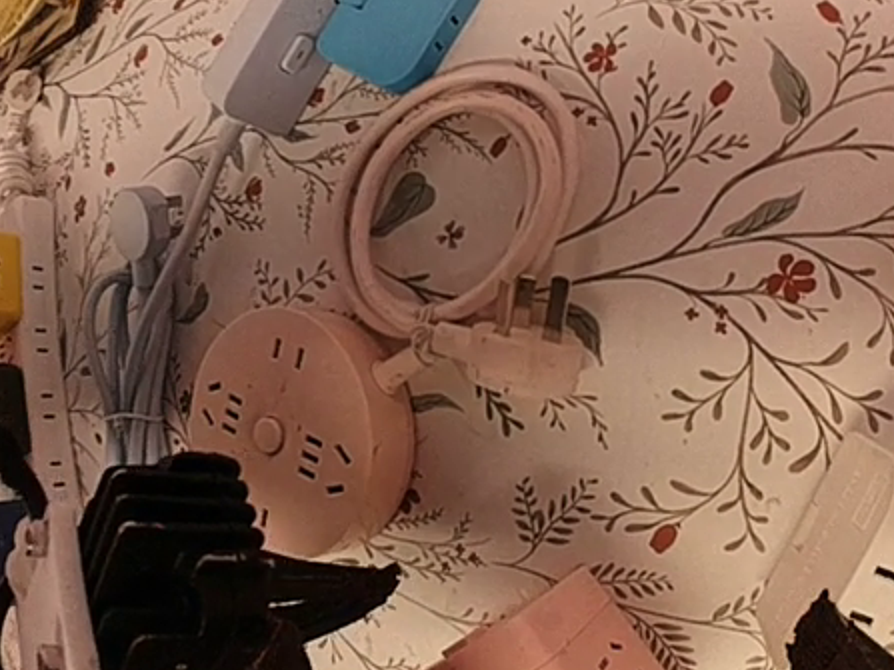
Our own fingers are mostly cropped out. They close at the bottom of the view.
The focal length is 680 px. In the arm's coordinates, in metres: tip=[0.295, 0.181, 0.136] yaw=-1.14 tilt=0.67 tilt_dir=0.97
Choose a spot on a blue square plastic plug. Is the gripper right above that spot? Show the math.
Blue square plastic plug: pixel (401, 17)
Going straight down, the gripper lands at: (702, 516)
Gap right in the picture: about -0.104 m
Gap up in the picture: about 0.192 m
Picture right, in the arm's axes = (cos(yaw), sin(yaw)) = (cos(-1.14), sin(-1.14)) = (0.418, -0.909)
Picture up, in the arm's axes = (-sin(yaw), cos(yaw)) = (0.909, 0.418)
Move = gap right * picture right + gap up * picture up = -0.104 * (0.418, -0.909) + 0.192 * (0.909, 0.418) = (0.131, 0.175) m
Target = tip + move = (0.295, 0.181) + (0.131, 0.175) = (0.426, 0.356) m
Distance to move = sqrt(0.131^2 + 0.175^2) = 0.219 m
Lined up (within 0.02 m)? 0.219 >= 0.02, so no
